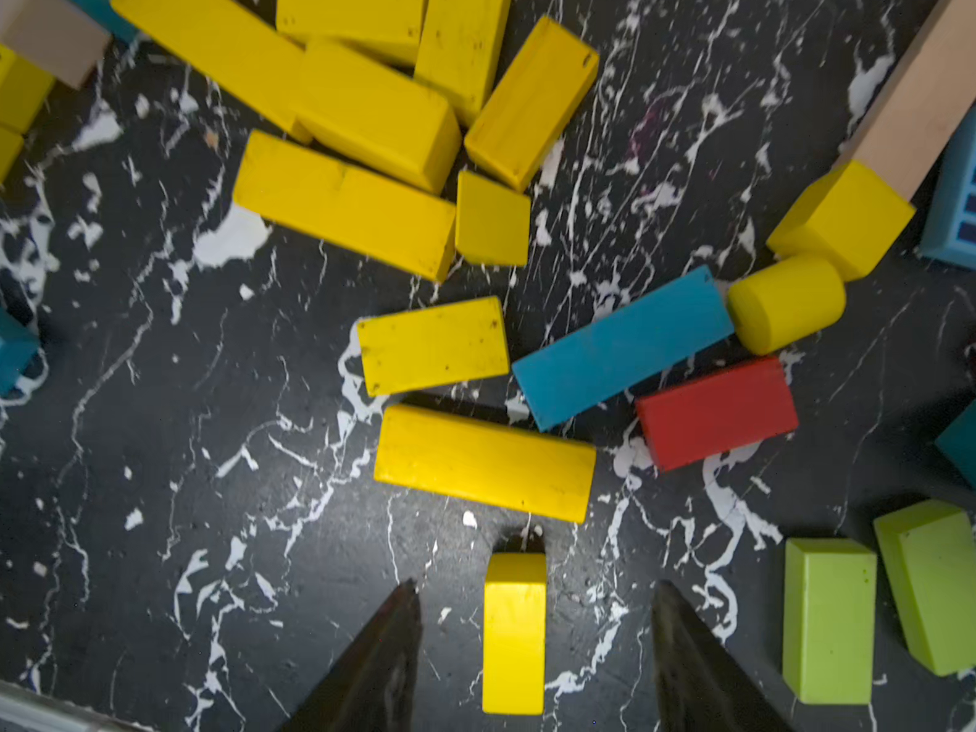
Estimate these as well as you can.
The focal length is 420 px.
<question>With respect to the gripper, is the yellow cube at 513,610 located on the left or on the right?
A. right B. left</question>
<answer>B.</answer>
<question>vertical gripper-frame offset to the yellow cube at 513,610?
A. down 6.6 cm B. up 6.6 cm</question>
<answer>A.</answer>
<question>Along the gripper's pointing direction, how far is the fingertip plane from the yellow cube at 513,610?
A. 9.7 cm B. 4.4 cm</question>
<answer>B.</answer>
